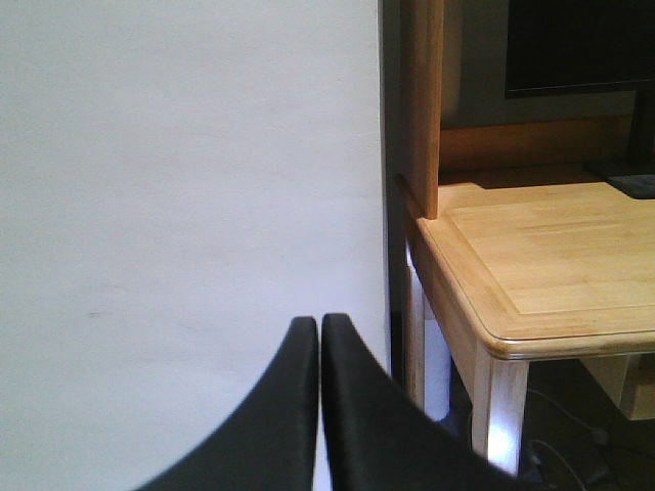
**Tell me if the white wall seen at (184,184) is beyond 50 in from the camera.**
nope

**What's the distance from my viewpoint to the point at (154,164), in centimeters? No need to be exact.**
Depth: 74 cm.

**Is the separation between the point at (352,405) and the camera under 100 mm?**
yep

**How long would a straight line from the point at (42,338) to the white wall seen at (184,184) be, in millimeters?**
The distance is about 370 mm.

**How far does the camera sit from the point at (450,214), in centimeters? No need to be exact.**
The point at (450,214) sits about 77 cm away.

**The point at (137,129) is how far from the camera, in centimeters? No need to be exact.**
Roughly 72 cm.

